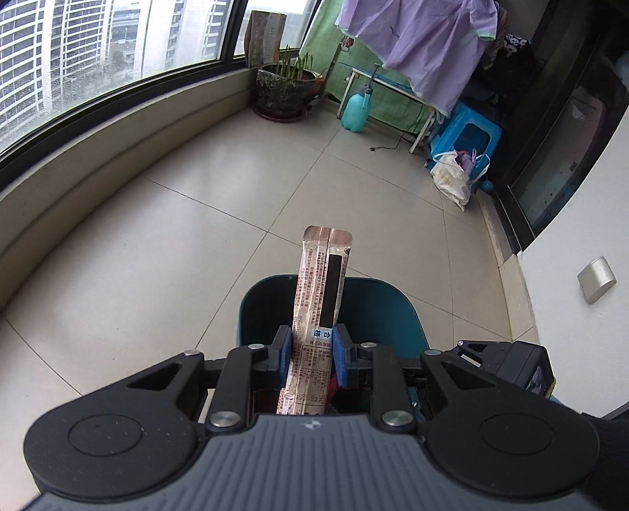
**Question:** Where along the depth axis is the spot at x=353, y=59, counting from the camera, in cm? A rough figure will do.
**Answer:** About 135 centimetres from the camera.

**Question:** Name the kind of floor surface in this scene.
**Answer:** beige tiles

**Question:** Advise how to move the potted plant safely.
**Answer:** support the pot, keep it upright

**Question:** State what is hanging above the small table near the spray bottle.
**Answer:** a purple garment

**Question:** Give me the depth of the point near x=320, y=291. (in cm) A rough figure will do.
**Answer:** Maybe 15 centimetres.

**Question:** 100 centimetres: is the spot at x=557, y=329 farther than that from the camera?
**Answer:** no

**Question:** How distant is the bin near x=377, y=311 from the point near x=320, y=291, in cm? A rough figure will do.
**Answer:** 25 centimetres

